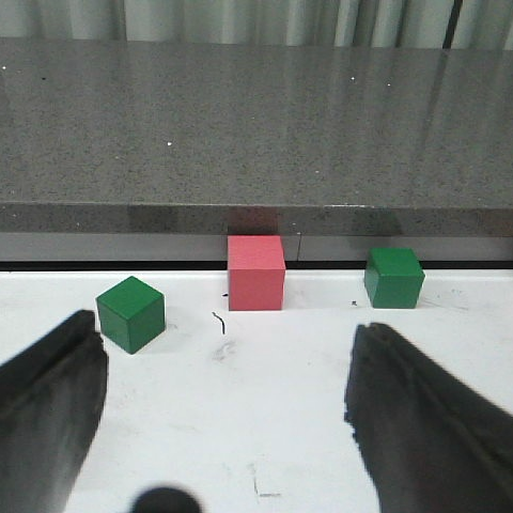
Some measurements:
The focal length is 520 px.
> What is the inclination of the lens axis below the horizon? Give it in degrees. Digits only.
37
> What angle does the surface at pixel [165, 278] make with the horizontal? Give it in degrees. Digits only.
0
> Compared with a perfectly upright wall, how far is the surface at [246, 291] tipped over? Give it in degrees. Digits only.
3
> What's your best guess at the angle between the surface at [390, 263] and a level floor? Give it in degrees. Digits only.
2
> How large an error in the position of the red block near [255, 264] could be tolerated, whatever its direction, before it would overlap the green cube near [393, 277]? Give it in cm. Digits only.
9.8
